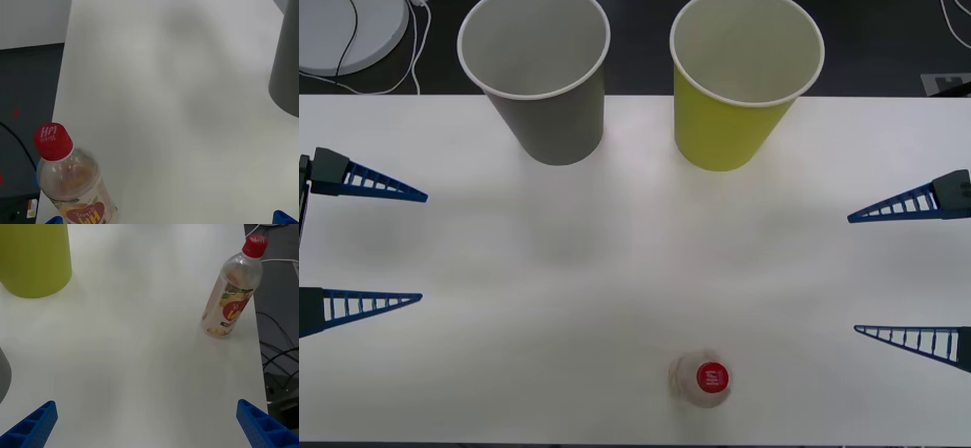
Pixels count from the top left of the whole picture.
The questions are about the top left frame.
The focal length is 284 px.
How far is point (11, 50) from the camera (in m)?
1.945
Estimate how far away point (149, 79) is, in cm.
62.7
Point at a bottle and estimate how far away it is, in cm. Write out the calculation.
Pixel: (75, 187)
Opposite edges: (49, 199), (98, 164)
Apparent span = sqrt((98 - 49)^2 + (199 - 164)^2) = 60 px
Actual span: about 6.1 cm
Distance = focal length * actual span / apparent span = 284 * 6.1 / 60 = 28.9 cm
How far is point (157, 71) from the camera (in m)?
0.644
